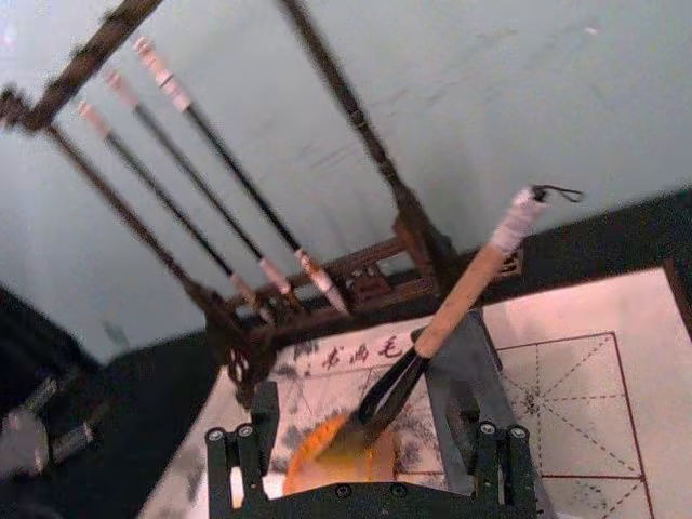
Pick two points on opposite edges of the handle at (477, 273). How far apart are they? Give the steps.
Actual size: about 1.3 cm
Endpoints: (468, 267), (489, 281)
Size in pixels = sqrt((489 - 468)^2 + (281 - 267)^2) = 25 px
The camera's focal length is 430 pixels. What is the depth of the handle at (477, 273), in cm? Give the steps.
Depth = focal length * actual size / size in pixels = 430 * 1.3 / 25 = 22.4 cm
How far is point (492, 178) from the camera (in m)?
0.403
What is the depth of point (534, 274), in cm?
37.3
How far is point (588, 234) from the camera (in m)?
0.375
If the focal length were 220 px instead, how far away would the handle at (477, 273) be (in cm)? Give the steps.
Depth = focal length * actual size / size in pixels = 220 * 1.3 / 25 = 11.4 cm
